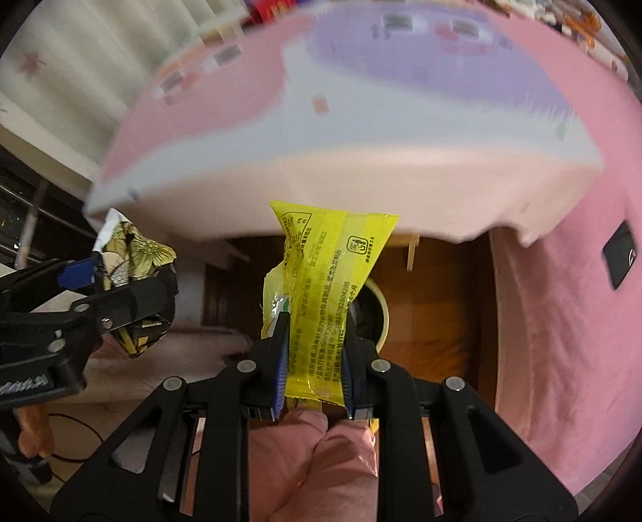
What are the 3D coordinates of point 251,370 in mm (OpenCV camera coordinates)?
(-22, 39, 72)

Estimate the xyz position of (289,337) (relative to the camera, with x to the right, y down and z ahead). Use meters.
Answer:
(-0.014, 0.040, 0.110)

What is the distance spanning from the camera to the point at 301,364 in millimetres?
108

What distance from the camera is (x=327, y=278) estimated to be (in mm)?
113

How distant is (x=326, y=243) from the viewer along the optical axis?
11.8cm

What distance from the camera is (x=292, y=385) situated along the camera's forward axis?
0.364 feet

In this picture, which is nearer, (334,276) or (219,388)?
(219,388)

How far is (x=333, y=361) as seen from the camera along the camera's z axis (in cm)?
10.3

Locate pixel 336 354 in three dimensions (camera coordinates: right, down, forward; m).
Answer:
(0.008, 0.046, 0.103)

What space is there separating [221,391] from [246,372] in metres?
0.012

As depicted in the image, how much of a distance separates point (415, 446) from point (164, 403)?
7.2 centimetres

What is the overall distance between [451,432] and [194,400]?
0.079 m

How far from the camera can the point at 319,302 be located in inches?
4.37

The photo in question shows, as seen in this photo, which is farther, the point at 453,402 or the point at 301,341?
the point at 301,341

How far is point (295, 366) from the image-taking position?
0.357 ft

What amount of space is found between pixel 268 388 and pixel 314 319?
0.150 feet

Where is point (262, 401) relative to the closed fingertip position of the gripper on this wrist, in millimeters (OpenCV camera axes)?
(-18, 9, -66)

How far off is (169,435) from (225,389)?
24 millimetres

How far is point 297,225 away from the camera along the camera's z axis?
0.126 meters

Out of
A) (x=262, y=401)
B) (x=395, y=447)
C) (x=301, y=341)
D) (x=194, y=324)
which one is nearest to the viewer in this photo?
(x=395, y=447)

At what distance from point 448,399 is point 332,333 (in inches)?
2.38

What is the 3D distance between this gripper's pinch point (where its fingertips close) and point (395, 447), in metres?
0.089

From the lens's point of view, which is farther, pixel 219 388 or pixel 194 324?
pixel 194 324

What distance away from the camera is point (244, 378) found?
0.068 m

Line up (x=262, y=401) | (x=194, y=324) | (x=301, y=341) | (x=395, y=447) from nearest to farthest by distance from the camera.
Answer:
1. (x=395, y=447)
2. (x=262, y=401)
3. (x=301, y=341)
4. (x=194, y=324)

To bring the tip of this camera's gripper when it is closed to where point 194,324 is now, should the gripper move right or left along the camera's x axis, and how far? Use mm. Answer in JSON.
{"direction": "left", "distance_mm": 469}
